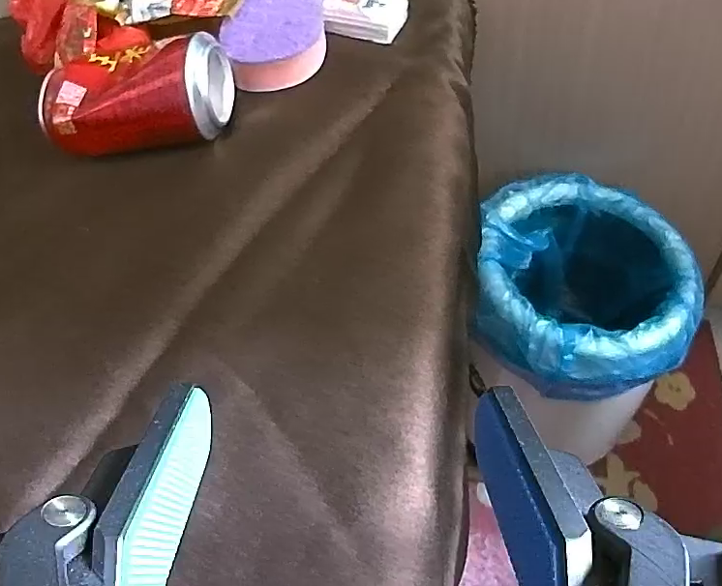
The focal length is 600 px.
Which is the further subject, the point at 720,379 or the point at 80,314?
the point at 720,379

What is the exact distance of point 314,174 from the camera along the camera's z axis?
306 mm

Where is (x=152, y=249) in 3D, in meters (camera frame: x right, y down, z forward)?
(-0.101, -0.020, 0.274)

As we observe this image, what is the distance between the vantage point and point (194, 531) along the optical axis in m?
0.188

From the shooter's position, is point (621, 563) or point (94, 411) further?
point (94, 411)

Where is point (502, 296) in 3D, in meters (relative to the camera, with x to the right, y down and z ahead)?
(0.129, 0.004, 0.529)

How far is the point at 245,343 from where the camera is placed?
0.783ft

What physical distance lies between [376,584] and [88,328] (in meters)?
0.162

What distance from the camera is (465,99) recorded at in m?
0.377

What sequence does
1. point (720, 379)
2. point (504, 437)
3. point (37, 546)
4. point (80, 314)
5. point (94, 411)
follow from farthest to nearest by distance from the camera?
point (720, 379), point (80, 314), point (94, 411), point (504, 437), point (37, 546)

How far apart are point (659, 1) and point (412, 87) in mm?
304

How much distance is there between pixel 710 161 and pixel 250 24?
527 mm

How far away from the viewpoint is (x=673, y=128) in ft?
1.839

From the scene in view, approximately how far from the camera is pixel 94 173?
1.040 feet

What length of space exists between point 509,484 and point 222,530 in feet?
0.412

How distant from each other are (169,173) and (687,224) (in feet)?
2.028

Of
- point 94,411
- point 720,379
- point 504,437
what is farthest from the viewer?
point 720,379

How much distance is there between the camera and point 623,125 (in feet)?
1.878

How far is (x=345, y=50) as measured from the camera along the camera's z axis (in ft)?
1.296

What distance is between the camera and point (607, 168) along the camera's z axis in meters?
0.620

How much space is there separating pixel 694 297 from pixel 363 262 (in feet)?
1.341

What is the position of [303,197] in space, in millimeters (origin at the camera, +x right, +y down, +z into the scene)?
(-29, -48, 295)

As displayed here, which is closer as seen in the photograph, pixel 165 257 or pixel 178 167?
pixel 165 257
